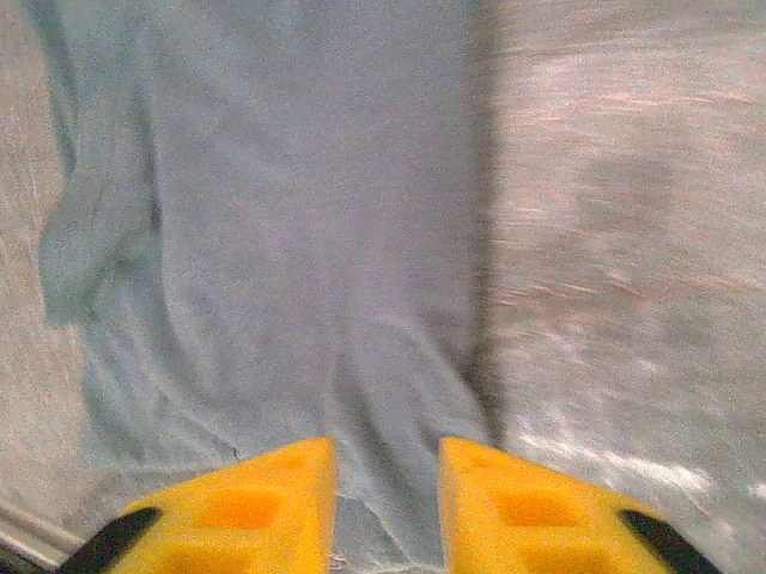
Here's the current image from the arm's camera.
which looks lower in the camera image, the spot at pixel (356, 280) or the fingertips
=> The fingertips
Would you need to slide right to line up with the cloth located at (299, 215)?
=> No
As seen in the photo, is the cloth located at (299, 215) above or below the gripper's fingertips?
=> Above
